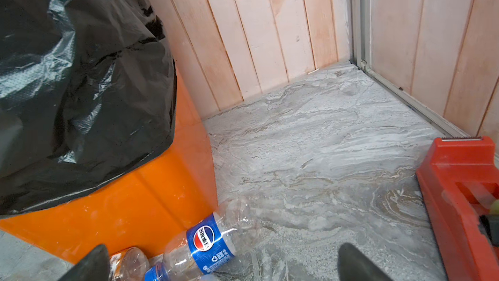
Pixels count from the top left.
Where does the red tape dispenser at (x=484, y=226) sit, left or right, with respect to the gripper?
From what I can see, right.

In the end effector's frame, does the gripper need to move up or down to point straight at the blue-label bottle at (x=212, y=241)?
In the gripper's own frame, the vertical direction toward the blue-label bottle at (x=212, y=241) is down.

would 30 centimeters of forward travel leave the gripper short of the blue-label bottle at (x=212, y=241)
no

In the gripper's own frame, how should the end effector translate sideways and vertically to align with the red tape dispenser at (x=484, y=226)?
You'd move 21.2 centimeters to the right and 6.5 centimeters down.

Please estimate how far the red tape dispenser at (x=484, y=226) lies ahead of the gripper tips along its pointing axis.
About 6.9 centimeters, forward only.

